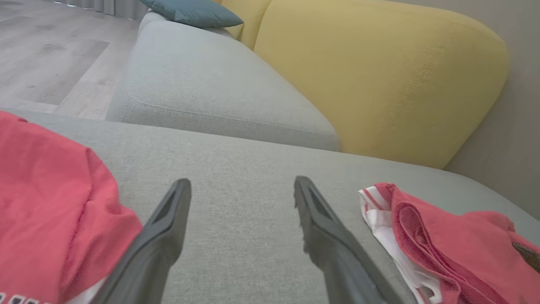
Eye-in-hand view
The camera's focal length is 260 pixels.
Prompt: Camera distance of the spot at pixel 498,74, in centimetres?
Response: Approx. 66.5 cm.

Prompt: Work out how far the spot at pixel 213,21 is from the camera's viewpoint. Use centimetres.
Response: Approx. 152.1 cm.

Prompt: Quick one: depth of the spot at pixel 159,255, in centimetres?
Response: Approx. 6.9 cm.

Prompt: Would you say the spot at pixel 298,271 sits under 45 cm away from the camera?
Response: Yes.

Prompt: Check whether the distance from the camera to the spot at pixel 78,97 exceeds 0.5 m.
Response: Yes.

